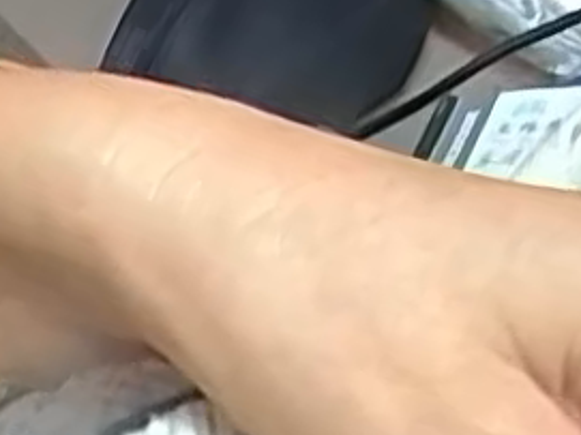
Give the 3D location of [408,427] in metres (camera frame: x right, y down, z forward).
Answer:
(0.015, 0.027, 0.168)

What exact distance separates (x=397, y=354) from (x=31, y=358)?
9.7cm

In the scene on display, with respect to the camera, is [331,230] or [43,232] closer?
[331,230]

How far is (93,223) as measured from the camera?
19.7 centimetres

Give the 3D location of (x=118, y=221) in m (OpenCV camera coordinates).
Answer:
(-0.025, 0.001, 0.194)

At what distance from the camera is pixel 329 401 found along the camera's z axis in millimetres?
172

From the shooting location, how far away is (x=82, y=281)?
0.213 m

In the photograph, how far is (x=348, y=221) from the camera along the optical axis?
0.178 metres

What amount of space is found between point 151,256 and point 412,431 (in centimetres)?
4.7

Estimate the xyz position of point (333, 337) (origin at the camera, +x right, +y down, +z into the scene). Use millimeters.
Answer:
(6, 16, 172)

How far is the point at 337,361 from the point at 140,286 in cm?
3.6

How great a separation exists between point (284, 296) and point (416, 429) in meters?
0.025

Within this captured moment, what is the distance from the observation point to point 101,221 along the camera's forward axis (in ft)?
0.641

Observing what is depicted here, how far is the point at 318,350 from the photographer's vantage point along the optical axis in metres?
0.173

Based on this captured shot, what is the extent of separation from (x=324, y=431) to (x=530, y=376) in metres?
0.028

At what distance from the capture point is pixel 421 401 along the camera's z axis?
0.168m

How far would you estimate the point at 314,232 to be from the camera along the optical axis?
0.178 m

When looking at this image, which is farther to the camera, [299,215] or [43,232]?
[43,232]

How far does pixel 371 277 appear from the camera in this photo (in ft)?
0.566

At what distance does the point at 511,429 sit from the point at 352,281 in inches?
1.11
